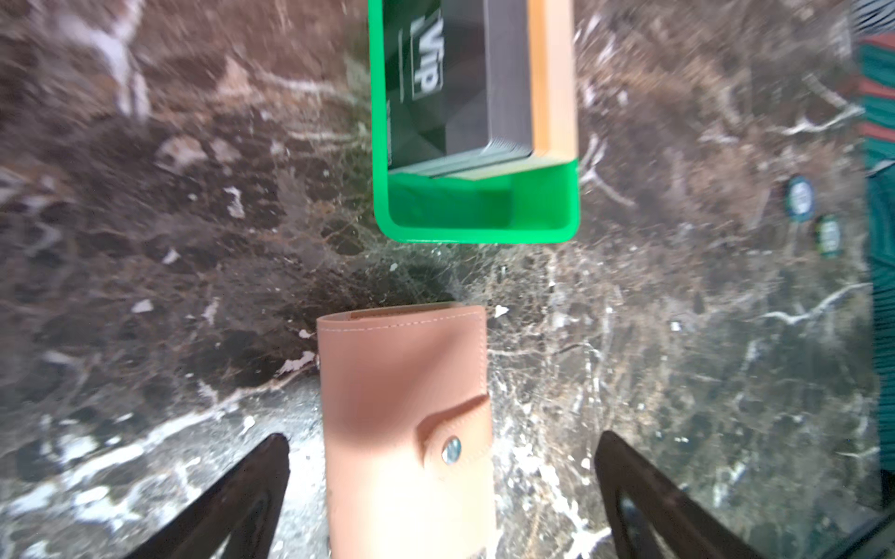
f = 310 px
<question>With the gripper held still, would the green tray at x=475, y=235 need to move right to line up with it? Yes or no?</question>
<answer>no</answer>
<question>If the gripper has to reach the credit cards, which way should it move vertically in the image, up or down?</question>
<answer>up</answer>
<question>Straight-line from the fingertips, is the metal button further than 2 cm away? Yes or no?</question>
<answer>yes</answer>
<question>In this view, is the card holder at x=407, y=412 located to the right of the fingertips? Yes or no?</question>
<answer>no</answer>
